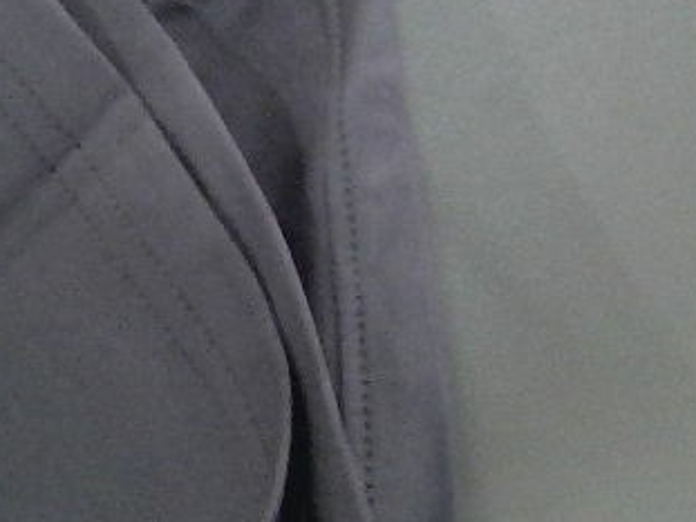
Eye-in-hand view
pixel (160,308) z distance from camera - 7.6 in
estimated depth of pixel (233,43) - 7.6 in
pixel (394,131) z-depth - 7.4 in
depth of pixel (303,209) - 7.4 in
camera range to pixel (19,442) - 7.7 in
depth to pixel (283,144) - 7.5 in
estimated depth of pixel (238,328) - 7.5 in
